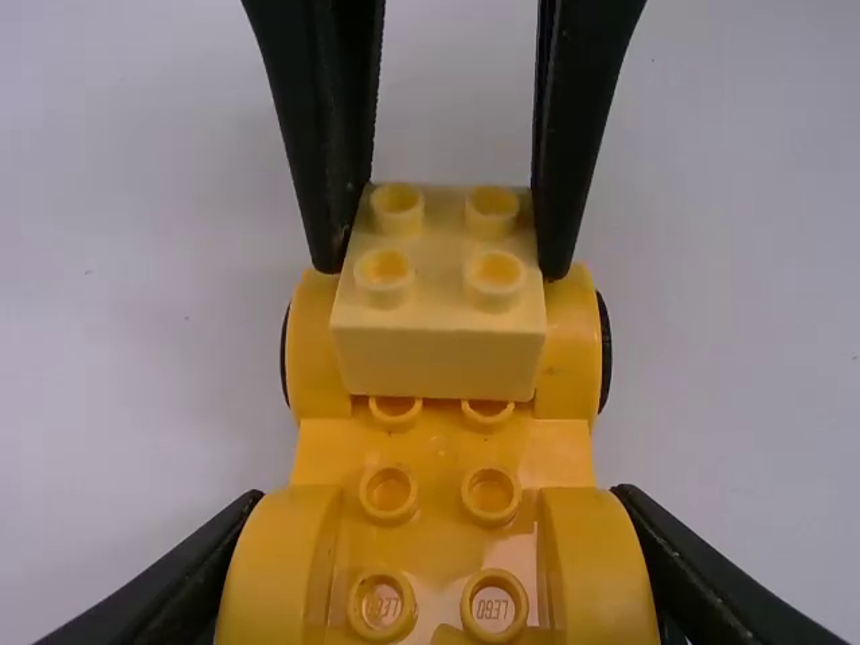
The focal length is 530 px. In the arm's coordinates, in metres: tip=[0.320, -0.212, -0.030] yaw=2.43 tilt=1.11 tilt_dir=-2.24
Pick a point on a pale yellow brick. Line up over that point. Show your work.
Pale yellow brick: pixel (438, 337)
Where the gripper would land: (444, 517)
Error right in the image ≈ 0.002 m
Error up in the image ≈ 0.016 m
Image right, in the arm's axes = (cos(yaw), sin(yaw)) = (cos(2.43), sin(2.43)) = (-0.757, 0.653)
Image up, in the arm's axes = (-sin(yaw), cos(yaw)) = (-0.653, -0.757)
Move = error right · image right + error up · image up = 0.002 · (-0.757, 0.653) + 0.016 · (-0.653, -0.757) = (-0.012, -0.011) m
Target = tip + move = (0.320, -0.212) + (-0.012, -0.011) = (0.308, -0.223) m
Distance to move = √((-0.012)² + (-0.011)²) = 0.016 m
Already lined up (within 0.02 m)? 0.016 < 0.02, so yes
